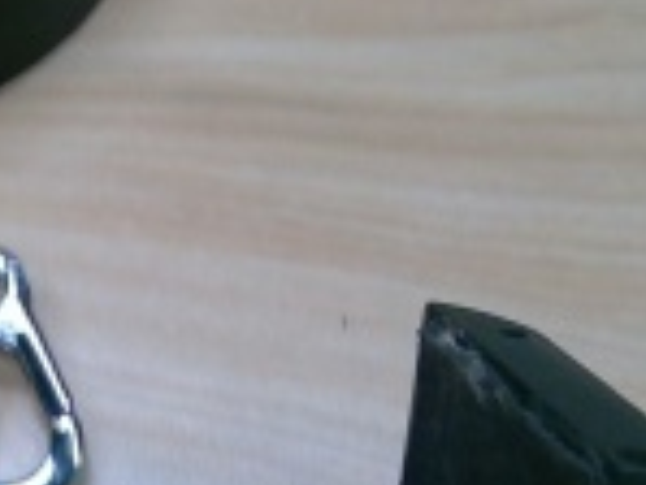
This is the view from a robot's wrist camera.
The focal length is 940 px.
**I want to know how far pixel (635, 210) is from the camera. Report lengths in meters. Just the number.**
0.185

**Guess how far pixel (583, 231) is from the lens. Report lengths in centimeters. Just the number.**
17.9

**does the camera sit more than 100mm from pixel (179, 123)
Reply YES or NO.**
YES.

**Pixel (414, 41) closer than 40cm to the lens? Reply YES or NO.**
YES.

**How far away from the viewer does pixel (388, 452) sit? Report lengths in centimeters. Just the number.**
14.3

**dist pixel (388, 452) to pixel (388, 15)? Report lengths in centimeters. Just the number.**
11.1

